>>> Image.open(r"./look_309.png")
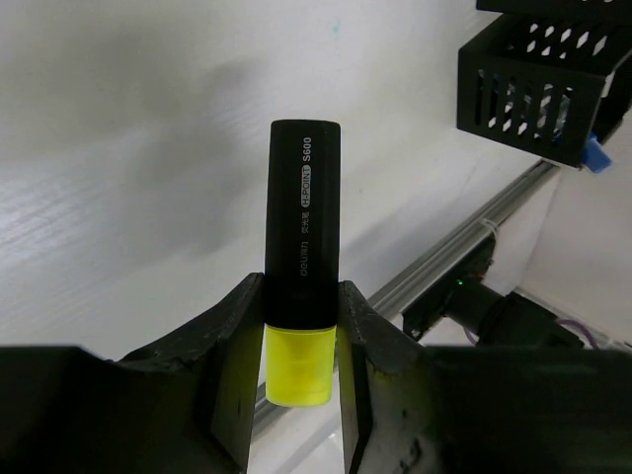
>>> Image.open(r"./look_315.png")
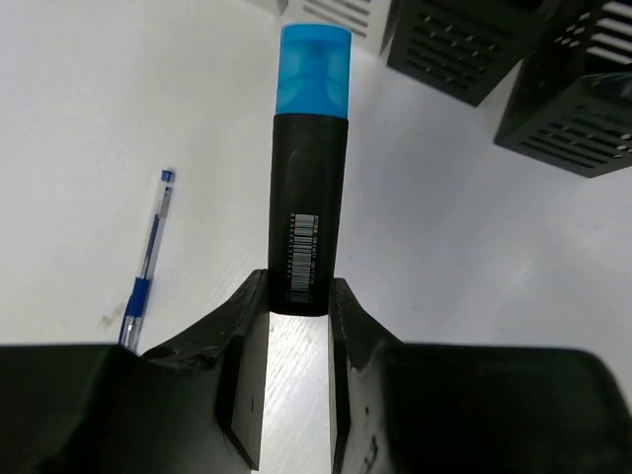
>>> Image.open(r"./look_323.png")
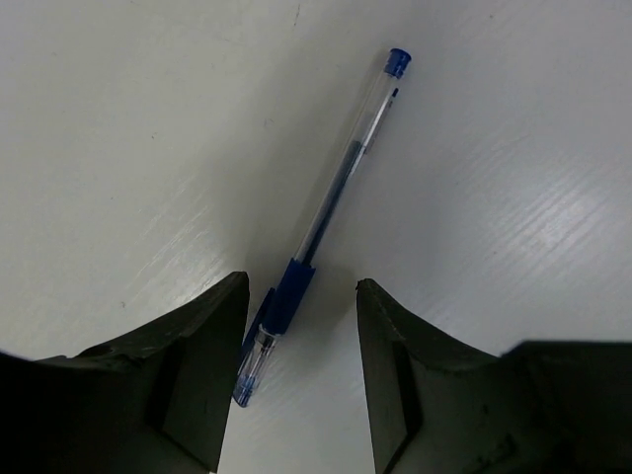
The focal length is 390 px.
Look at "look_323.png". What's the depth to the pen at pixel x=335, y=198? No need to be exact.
approx. 15 centimetres
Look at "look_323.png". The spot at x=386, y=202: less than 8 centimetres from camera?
no
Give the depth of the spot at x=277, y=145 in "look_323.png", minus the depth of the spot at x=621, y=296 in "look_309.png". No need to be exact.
-51 centimetres
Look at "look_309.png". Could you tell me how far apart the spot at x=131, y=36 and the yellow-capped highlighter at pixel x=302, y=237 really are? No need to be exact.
approx. 11 centimetres
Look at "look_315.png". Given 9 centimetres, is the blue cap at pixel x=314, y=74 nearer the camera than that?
no
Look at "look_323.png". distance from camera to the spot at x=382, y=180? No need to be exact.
approx. 15 centimetres
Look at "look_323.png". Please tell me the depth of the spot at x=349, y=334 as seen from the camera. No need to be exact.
approx. 16 centimetres
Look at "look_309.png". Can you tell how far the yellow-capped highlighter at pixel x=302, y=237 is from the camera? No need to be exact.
approx. 14 centimetres
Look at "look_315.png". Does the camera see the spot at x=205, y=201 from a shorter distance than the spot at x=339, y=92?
no
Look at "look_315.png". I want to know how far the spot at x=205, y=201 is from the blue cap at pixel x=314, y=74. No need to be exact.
approx. 19 centimetres
